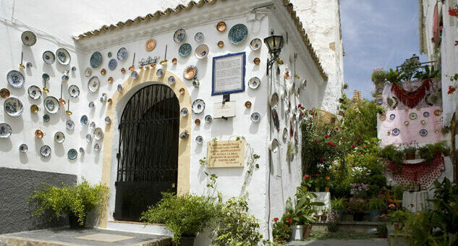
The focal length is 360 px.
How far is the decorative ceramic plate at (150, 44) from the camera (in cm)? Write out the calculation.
Edges: (150, 38), (150, 51)
Physical size: about 26.0 cm
Size in the image = 51 - 38 = 13 px
Depth = focal length * physical size / size in the image = 360 * 26.0 / 13 = 720.0 cm
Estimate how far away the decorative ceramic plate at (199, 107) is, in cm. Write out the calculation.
Edges: (198, 98), (198, 114)
Physical size: about 27.5 cm
Size in the image = 114 - 98 = 16 px
Depth = focal length * physical size / size in the image = 360 * 27.5 / 16 = 618.8 cm
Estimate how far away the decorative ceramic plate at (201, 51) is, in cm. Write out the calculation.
Edges: (201, 43), (201, 58)
Physical size: about 27.3 cm
Size in the image = 58 - 43 = 15 px
Depth = focal length * physical size / size in the image = 360 * 27.3 / 15 = 655.2 cm
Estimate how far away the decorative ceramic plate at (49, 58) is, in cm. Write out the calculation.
Edges: (48, 50), (48, 64)
Physical size: about 27.5 cm
Size in the image = 64 - 50 = 14 px
Depth = focal length * physical size / size in the image = 360 * 27.5 / 14 = 707.1 cm
